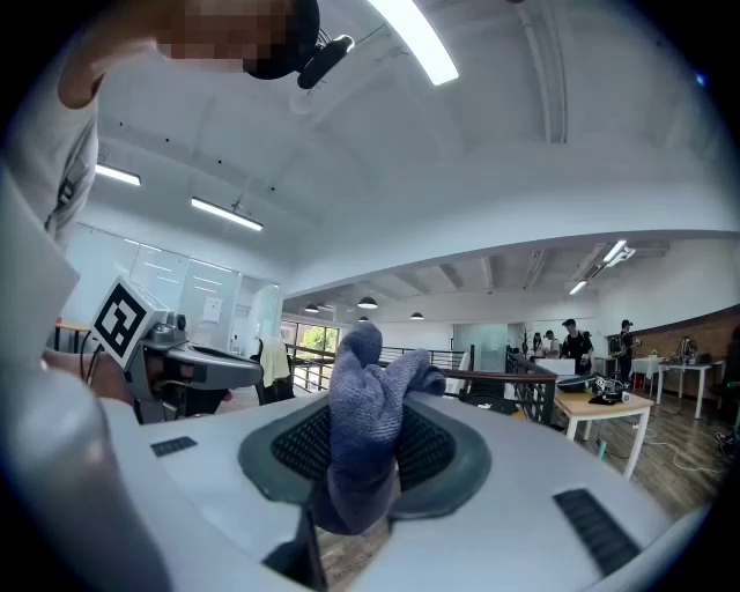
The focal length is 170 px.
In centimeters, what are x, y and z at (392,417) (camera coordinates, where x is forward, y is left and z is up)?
(7.7, -1.1, -5.7)

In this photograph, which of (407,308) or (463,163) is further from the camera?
(407,308)

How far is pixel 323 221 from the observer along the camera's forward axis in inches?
137.49

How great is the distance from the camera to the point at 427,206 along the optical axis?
2.024 meters

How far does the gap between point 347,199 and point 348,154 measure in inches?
34.99

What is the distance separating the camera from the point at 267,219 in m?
3.143

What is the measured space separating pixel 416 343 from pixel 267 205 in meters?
6.507

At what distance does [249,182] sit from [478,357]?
796.8 cm

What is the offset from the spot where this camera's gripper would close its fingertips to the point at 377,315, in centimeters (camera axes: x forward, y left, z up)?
(721.5, -32.7, -45.9)

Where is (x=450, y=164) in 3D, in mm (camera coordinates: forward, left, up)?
(1910, -1109, 1909)

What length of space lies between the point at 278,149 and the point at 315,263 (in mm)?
2091

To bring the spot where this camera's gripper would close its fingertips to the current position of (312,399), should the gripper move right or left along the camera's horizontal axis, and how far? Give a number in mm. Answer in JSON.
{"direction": "left", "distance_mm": 23}

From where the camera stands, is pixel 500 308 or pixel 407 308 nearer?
pixel 500 308

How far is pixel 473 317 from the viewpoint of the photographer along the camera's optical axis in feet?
18.310

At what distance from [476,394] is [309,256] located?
373.1cm

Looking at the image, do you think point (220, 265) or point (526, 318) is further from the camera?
point (526, 318)

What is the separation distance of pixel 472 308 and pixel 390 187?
4.991 metres

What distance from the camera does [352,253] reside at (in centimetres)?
269.9

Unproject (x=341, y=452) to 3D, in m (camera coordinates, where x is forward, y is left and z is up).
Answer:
(0.077, 0.015, -0.082)

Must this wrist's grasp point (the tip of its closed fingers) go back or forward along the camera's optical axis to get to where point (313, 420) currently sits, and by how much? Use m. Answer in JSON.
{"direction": "back", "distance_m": 0.038}

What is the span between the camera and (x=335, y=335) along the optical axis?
6666 mm

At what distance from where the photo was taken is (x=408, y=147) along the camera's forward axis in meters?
1.897

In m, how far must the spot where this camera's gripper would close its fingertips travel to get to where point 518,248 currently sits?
1.954

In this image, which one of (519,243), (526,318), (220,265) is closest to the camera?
(519,243)

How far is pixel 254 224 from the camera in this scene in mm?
2233

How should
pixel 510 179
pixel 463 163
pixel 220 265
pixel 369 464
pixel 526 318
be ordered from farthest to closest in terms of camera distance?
pixel 526 318
pixel 220 265
pixel 463 163
pixel 510 179
pixel 369 464

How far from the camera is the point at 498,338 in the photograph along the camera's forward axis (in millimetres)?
5305
